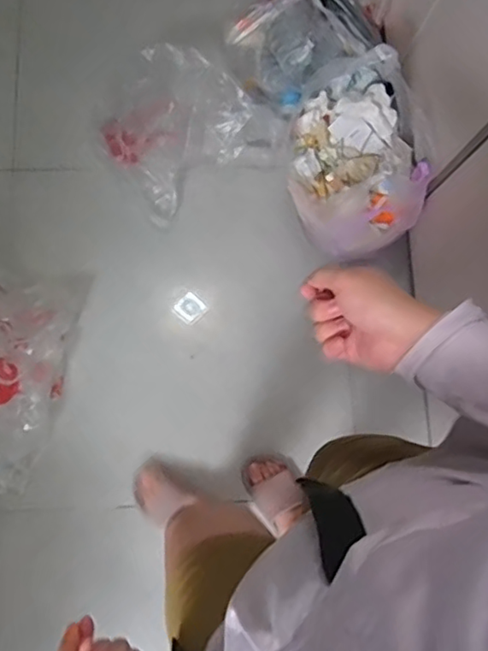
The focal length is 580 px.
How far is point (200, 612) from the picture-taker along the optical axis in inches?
24.87

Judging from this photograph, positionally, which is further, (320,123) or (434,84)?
(320,123)

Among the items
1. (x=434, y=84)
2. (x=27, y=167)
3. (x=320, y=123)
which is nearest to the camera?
(x=434, y=84)

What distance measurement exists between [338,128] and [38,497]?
3.392 ft

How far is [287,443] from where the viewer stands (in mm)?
1345

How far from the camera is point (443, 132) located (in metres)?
1.115

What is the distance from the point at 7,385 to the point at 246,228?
0.657 meters

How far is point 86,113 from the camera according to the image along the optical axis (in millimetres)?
1401

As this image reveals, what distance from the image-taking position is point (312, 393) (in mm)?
1383

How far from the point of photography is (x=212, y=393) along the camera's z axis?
1.370 metres

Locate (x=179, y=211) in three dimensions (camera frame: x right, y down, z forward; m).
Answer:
(-0.157, -0.279, 1.407)

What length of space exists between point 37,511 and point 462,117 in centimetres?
119.2

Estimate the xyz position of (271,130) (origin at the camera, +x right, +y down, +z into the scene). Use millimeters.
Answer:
(66, -474, 1391)

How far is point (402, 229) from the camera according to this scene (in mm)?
1253

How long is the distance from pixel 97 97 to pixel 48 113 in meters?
0.126

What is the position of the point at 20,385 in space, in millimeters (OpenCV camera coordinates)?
(-466, 124, 1212)

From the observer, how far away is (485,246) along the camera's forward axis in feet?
3.277

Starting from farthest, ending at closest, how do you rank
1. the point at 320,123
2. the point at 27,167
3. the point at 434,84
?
1. the point at 27,167
2. the point at 320,123
3. the point at 434,84

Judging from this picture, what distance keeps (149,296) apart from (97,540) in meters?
0.565

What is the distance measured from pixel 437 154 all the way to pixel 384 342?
0.832 m

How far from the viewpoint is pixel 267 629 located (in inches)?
14.92

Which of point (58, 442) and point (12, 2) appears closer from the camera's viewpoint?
point (58, 442)
